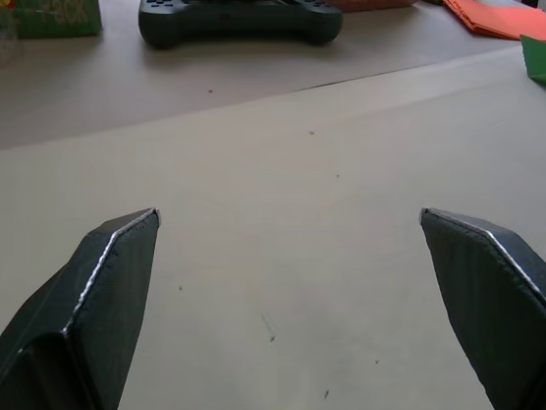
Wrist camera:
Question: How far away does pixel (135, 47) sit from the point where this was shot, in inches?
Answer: 14.0 in

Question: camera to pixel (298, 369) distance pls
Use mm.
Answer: 143 mm

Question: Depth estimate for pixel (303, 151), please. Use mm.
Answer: 252 mm

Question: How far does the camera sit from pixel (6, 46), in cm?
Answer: 30.7 cm

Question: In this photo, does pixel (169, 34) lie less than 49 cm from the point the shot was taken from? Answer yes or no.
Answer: yes

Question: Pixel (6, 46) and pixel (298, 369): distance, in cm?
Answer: 34.1 cm

